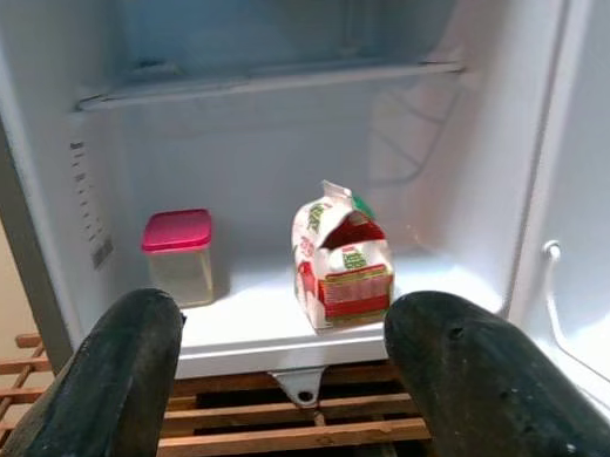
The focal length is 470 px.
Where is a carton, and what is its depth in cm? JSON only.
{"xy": [344, 268], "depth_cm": 35.4}
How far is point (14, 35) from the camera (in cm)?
30.5
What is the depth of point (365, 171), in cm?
51.4
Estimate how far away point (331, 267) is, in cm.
35.3
